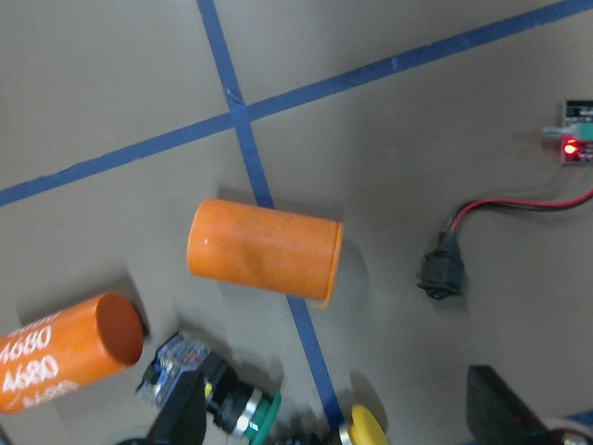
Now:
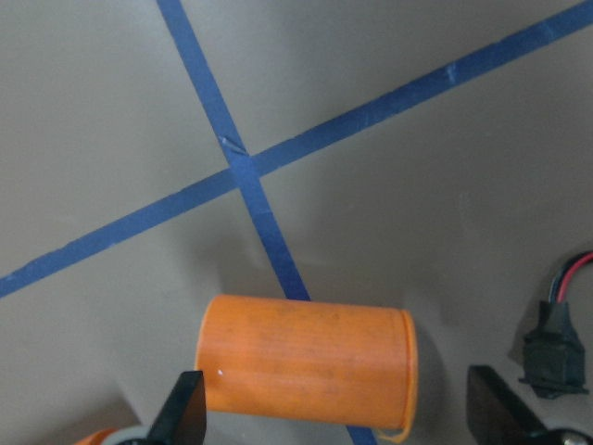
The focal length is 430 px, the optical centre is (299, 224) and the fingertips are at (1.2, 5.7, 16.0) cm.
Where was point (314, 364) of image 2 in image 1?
[270, 242]
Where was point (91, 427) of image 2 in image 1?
[101, 295]
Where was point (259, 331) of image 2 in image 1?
[236, 218]
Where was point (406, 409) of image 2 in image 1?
[328, 284]
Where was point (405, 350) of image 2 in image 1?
[332, 244]
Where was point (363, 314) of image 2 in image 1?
[309, 219]
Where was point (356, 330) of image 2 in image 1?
[302, 226]
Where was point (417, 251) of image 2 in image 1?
[356, 187]
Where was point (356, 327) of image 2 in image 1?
[302, 224]
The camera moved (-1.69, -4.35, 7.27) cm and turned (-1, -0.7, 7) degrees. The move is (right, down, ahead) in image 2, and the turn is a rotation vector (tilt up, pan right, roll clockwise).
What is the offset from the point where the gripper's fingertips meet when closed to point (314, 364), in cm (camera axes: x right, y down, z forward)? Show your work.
In image 1: (270, 242)
Lens distortion: small
Corrected for the turn = (270, 242) rotated by (1, 0.7, -7) degrees = (277, 238)
Parallax in y = 238 - 364 = -126 px
Pixels from centre = 238 - 224 = 14 px
Depth = (focal length * move down - pixels from centre * move ahead) / parallax = (430 * (-4.35) - 14 * 7.27) / (-126) = (-1870.5 - 101.78) / (-126) = -1972.28 / (-126) = 15.7 cm
Right of the camera = (x - centre x) * depth / focal length = (314 - 299) * 15.7 / 430 = 0.5 cm
Down from the camera = (y - centre y) * depth / focal length = (364 - 224) * 15.7 / 430 = 5.1 cm
Offset = (right, down, depth) - fingertips = (0.5, 5.1, 15.7) - (1.2, 5.7, 16.0) = (-0.7, -0.6, -0.3) cm
Between the fingers? yes
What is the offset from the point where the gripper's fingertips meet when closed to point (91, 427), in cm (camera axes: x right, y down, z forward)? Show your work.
In image 1: (101, 295)
Lens distortion: small
Corrected for the turn = (101, 295) rotated by (1, 0.7, -7) degrees = (117, 310)
Parallax in y = 310 - 427 = -117 px
Pixels from centre = 310 - 224 = 86 px
Depth = (focal length * move down - pixels from centre * move ahead) / parallax = (430 * (-4.35) - 86 * 7.27) / (-117) = (-1870.5 - 625.22) / (-117) = -2495.72 / (-117) = 21.3 cm
Right of the camera = (x - centre x) * depth / focal length = (91 - 299) * 21.3 / 430 = -10.3 cm
Down from the camera = (y - centre y) * depth / focal length = (427 - 224) * 21.3 / 430 = 10.1 cm
Offset = (right, down, depth) - fingertips = (-10.3, 10.1, 21.3) - (1.2, 5.7, 16.0) = (-11.5, 4.4, 5.3) cm
Between the fingers? no
